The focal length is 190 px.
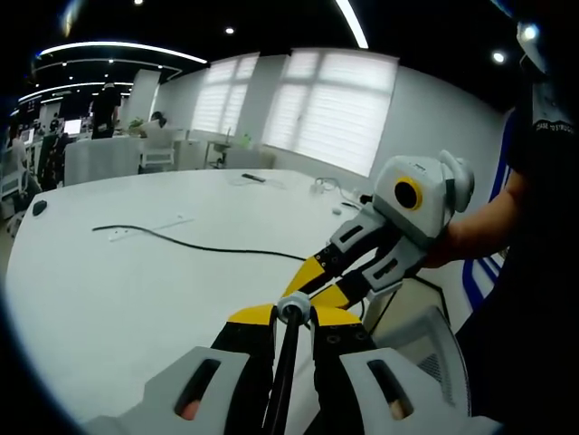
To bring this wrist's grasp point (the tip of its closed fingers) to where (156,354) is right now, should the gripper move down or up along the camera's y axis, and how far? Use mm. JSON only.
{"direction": "down", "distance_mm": 145}

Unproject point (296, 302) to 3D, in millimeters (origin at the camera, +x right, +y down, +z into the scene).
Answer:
(2, 53, 115)

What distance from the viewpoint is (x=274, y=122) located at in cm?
276.1

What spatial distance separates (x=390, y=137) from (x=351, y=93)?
2.653 ft

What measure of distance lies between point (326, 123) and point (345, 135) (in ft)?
1.069

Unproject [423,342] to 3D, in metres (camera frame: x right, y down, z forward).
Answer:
(0.204, 0.191, 0.199)

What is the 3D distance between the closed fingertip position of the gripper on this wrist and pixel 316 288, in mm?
48

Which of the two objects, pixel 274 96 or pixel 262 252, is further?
pixel 274 96

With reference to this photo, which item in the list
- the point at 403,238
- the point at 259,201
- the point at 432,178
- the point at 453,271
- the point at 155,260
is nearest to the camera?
the point at 432,178

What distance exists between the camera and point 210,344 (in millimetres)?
237

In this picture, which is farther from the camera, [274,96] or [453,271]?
[274,96]

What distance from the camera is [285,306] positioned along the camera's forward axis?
4.48 inches

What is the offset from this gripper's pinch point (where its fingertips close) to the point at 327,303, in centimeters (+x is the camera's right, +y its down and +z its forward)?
(2.4, 0.9, 2.6)

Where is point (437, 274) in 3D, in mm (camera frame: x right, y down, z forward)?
(1883, 714, 1891)

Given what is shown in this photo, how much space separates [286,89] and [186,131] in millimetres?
1989

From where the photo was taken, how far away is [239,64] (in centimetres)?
291.8

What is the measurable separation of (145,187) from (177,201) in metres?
0.243

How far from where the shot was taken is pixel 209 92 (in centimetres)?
344.8

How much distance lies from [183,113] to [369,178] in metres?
4.981

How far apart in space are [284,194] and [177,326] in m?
0.978

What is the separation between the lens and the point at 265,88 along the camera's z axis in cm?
272.1

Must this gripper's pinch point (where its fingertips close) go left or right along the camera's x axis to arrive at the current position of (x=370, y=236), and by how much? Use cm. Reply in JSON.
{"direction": "right", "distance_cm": 7.2}

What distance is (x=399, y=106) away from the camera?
174.5 cm

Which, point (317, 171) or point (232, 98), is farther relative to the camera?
point (232, 98)

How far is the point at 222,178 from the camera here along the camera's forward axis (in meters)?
1.126

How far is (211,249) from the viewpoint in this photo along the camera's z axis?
468 millimetres

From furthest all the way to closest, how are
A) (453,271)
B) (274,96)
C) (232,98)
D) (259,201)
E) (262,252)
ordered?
1. (232,98)
2. (274,96)
3. (453,271)
4. (259,201)
5. (262,252)
